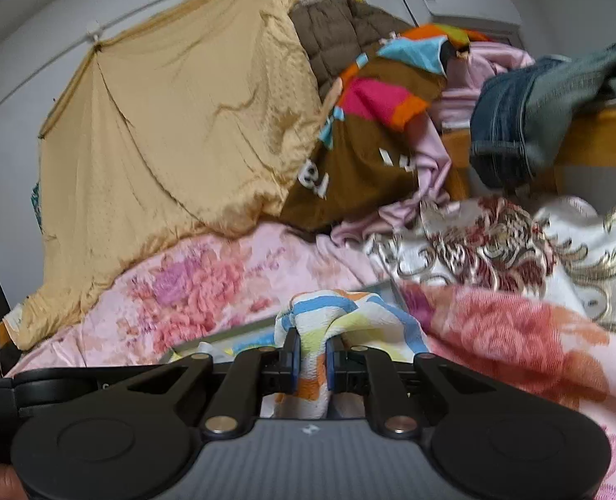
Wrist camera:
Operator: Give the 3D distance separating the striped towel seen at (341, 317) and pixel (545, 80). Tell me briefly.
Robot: 32.6 cm
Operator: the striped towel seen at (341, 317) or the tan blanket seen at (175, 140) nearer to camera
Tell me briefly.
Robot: The striped towel is closest.
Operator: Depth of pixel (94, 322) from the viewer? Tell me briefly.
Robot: It's roughly 60.6 cm from the lens.
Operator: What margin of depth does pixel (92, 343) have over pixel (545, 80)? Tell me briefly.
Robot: Around 32.8 cm deeper.
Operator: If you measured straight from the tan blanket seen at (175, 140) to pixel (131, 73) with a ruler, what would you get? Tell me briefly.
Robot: Around 45.1 cm.
